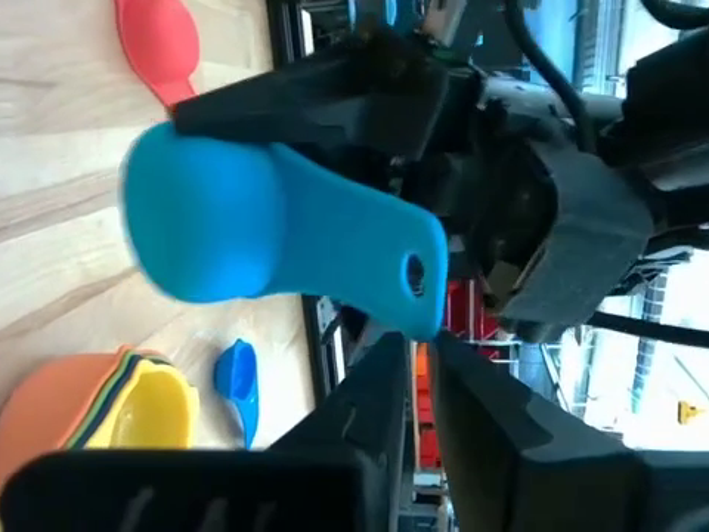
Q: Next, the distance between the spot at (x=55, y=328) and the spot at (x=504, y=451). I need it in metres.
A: 0.265 m.
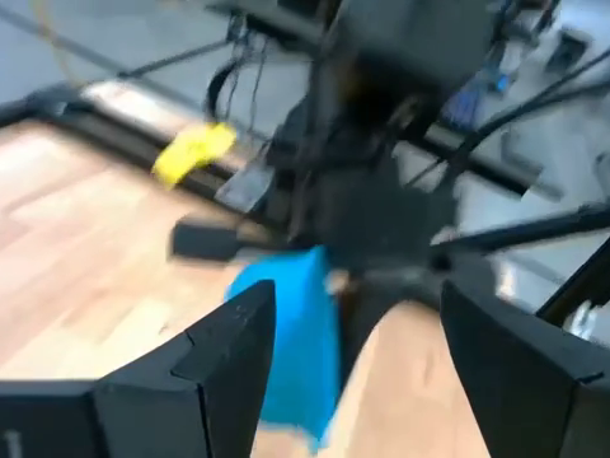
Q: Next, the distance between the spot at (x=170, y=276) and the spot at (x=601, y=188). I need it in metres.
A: 3.941 m.
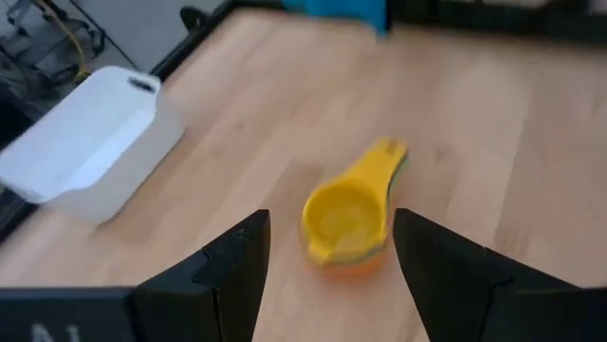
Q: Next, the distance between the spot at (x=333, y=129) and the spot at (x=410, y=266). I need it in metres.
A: 0.316 m.
